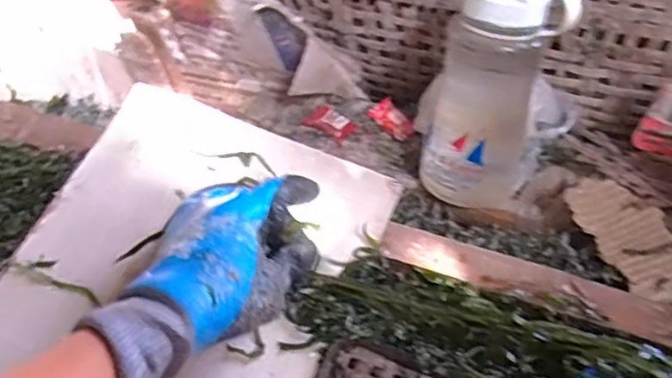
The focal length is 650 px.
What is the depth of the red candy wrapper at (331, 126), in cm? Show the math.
Opposite edges: (311, 112), (353, 132)
Real size ≈ 4.8 cm
Size in pixels = √((353 - 311)² + (132 - 112)²) = 47 px
Depth = focal length · real size / size in pixels = 650 · 4.8 / 47 = 66.4 cm
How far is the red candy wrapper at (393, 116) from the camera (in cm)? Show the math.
Opposite edges: (376, 103), (407, 137)
Real size ≈ 4.8 cm
Size in pixels = √((407 - 376)² + (137 - 103)²) = 46 px
Depth = focal length · real size / size in pixels = 650 · 4.8 / 46 = 67.8 cm
